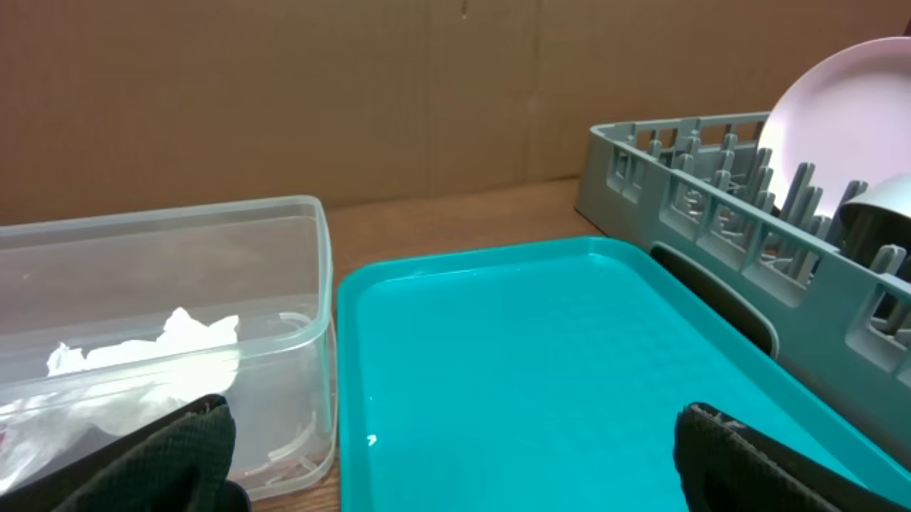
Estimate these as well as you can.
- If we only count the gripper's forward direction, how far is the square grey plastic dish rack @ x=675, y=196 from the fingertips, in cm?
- Around 34.3 cm.
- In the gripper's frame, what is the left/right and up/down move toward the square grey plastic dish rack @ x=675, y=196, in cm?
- 20.5 cm right, then 6.7 cm down.
